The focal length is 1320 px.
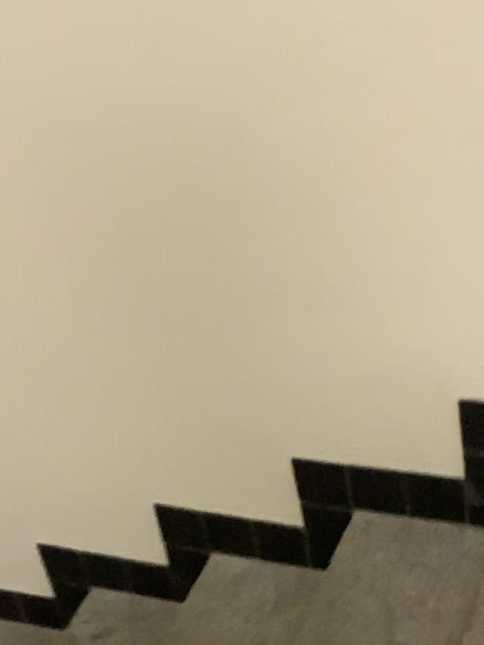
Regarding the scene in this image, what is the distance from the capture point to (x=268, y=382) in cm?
212

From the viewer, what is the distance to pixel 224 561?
235 centimetres

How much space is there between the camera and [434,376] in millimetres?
1977

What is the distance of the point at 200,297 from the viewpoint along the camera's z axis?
81.5 inches

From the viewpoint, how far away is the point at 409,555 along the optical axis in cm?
201

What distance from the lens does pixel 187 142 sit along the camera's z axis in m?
1.91

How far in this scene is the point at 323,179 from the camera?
1.86 m

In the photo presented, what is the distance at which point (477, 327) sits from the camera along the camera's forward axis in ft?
6.23

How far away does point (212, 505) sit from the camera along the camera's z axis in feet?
7.65
